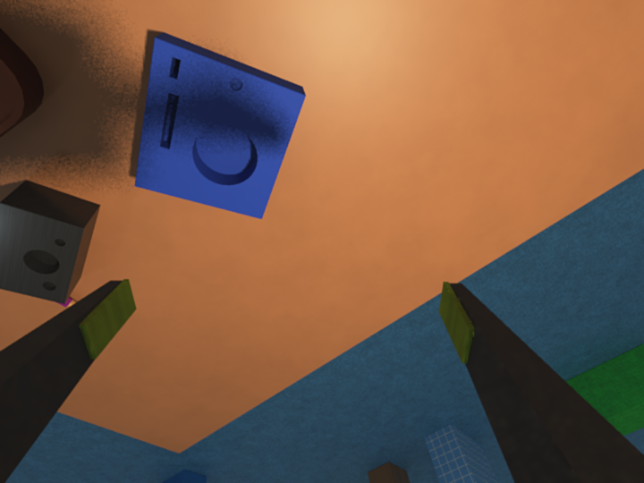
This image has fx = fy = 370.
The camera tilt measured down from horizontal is 54 degrees.
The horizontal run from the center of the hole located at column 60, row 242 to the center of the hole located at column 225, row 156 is 15 cm.
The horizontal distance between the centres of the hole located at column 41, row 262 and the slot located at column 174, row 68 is 20 cm.
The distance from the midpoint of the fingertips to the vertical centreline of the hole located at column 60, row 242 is 20 cm.
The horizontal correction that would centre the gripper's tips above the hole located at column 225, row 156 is 4 cm.
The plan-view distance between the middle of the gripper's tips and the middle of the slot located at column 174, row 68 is 7 cm.
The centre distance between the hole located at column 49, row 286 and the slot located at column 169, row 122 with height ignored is 18 cm.
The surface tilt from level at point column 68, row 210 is 90 degrees.
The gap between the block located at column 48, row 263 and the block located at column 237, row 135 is 5 cm.
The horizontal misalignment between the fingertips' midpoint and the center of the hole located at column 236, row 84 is 4 cm.
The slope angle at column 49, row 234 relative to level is 0 degrees.
